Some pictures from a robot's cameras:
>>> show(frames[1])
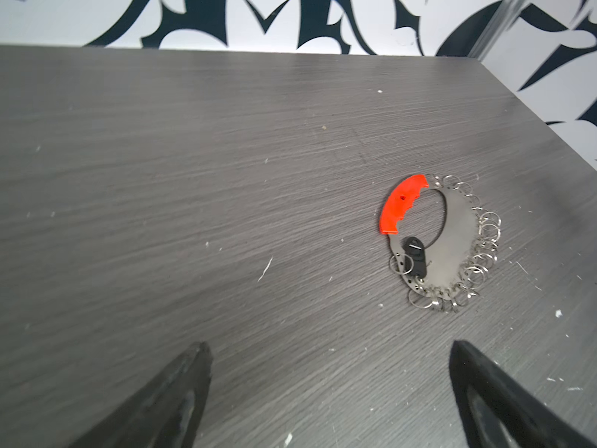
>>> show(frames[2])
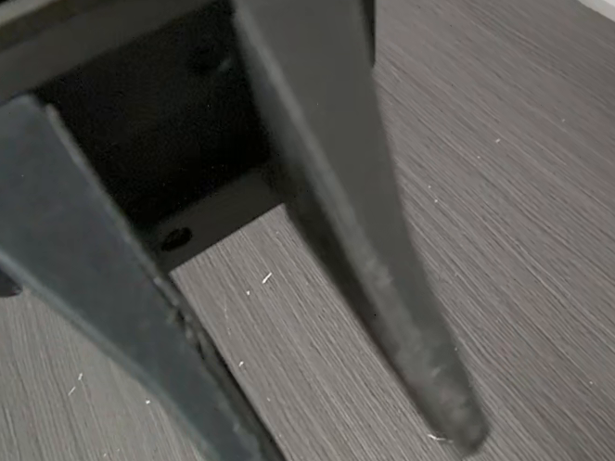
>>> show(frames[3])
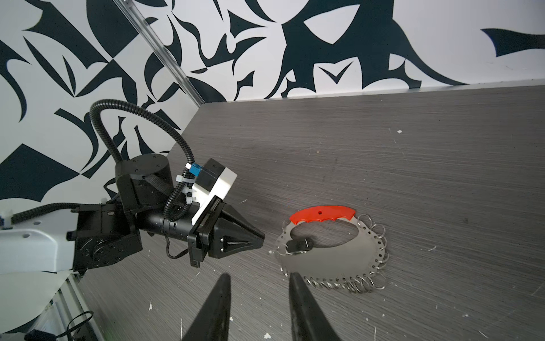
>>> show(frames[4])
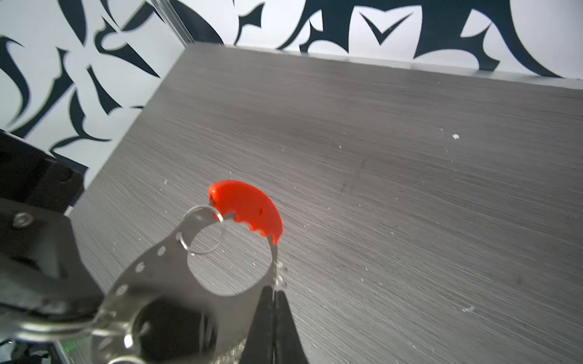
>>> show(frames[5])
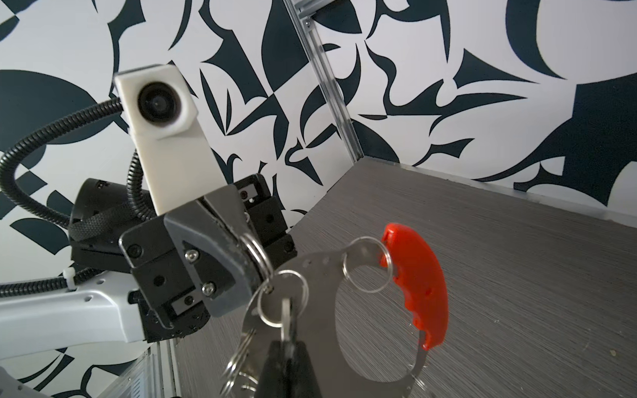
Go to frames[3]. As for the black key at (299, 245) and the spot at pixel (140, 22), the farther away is the spot at pixel (140, 22).
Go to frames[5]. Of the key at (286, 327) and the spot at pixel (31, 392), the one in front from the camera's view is the key at (286, 327).
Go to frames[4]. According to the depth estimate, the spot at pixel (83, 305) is 0.072 m from the camera.
